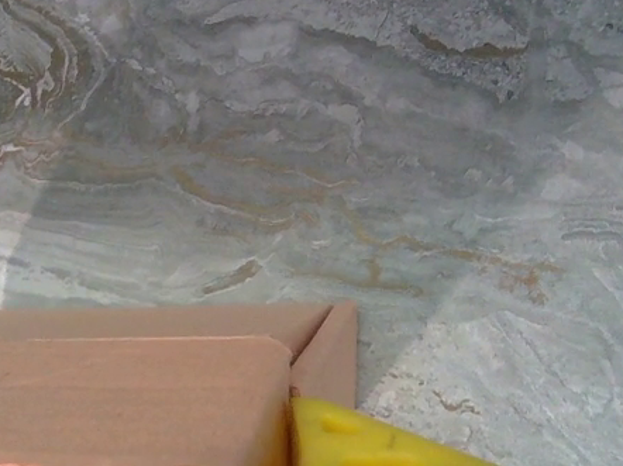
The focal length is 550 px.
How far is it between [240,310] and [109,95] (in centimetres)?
10.6

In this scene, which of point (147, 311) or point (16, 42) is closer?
point (147, 311)

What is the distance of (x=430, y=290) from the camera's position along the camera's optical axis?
195 millimetres

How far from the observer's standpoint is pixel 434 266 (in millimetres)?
195

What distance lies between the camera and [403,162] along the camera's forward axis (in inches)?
7.87

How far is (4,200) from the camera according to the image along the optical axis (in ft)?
0.74

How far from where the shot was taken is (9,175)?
22.6 centimetres

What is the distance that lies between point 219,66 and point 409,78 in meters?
0.07

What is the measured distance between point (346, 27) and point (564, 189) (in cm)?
9.7

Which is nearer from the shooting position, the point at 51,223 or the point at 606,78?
the point at 606,78

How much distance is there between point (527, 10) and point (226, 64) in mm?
111

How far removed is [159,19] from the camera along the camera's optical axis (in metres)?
0.22

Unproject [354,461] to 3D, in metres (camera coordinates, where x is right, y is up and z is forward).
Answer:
(0.005, -0.029, 0.072)

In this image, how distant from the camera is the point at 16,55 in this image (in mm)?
230

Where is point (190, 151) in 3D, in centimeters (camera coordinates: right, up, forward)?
(-4.8, 3.2, 21.4)

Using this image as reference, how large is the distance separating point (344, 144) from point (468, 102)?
4.6cm

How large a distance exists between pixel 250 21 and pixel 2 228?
0.445ft

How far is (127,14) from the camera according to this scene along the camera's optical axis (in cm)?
22.3

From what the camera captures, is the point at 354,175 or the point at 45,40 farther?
the point at 45,40

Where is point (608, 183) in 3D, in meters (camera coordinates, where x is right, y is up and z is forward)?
(0.098, 0.016, 0.189)

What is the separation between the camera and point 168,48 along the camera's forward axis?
0.22 metres
